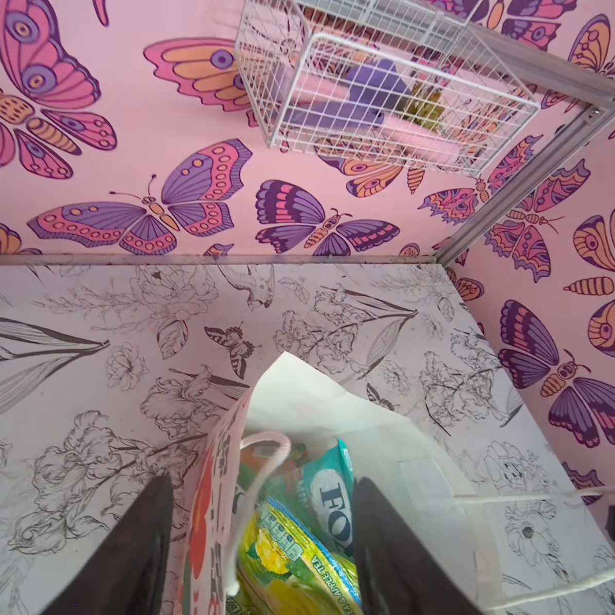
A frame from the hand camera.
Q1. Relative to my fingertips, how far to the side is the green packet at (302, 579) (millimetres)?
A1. 32 mm right.

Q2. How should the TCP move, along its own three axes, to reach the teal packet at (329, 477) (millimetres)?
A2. 57 mm right, 154 mm down, 125 mm forward.

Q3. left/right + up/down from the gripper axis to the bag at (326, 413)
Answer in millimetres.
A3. 56 mm right, 116 mm down.

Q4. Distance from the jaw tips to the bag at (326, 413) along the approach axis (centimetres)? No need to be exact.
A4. Approx. 15 cm.

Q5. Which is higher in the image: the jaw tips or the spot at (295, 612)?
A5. The jaw tips.

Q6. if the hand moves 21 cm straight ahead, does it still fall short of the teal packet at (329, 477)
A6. No.

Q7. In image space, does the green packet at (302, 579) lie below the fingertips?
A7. Yes.

